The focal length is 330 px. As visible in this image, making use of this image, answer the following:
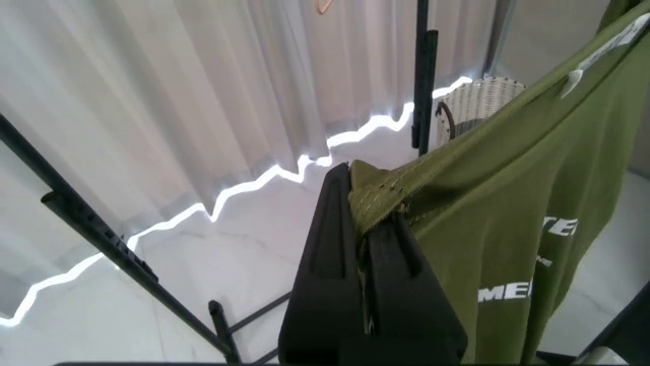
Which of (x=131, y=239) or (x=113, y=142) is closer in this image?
(x=113, y=142)

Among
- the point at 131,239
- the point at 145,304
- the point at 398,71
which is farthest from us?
the point at 398,71

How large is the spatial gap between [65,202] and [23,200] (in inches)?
31.15

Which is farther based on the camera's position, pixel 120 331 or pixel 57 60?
pixel 120 331

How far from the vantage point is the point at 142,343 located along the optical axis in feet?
3.570

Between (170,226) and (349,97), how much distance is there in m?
0.964

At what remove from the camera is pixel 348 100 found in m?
1.518

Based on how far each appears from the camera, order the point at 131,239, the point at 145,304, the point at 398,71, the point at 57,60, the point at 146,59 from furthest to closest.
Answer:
1. the point at 398,71
2. the point at 131,239
3. the point at 145,304
4. the point at 146,59
5. the point at 57,60

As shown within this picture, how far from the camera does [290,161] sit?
1496mm

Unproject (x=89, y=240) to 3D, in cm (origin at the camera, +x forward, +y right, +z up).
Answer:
(54.9, -39.1, -9.3)

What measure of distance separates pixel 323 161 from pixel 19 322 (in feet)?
4.302

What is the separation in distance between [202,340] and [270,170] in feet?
2.430

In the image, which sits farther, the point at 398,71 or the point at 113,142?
the point at 398,71

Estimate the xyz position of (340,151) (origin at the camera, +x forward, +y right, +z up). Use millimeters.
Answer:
(1599, 83, 156)

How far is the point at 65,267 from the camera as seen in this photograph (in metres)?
1.268

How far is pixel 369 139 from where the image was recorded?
1640 mm

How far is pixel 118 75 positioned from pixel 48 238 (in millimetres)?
658

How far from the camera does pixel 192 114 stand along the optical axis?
120.1cm

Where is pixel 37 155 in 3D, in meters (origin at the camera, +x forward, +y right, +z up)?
(0.470, -0.412, 0.043)

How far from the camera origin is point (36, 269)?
1.222 m

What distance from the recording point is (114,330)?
1128mm

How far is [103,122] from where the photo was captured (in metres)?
1.053

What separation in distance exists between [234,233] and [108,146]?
1.786ft
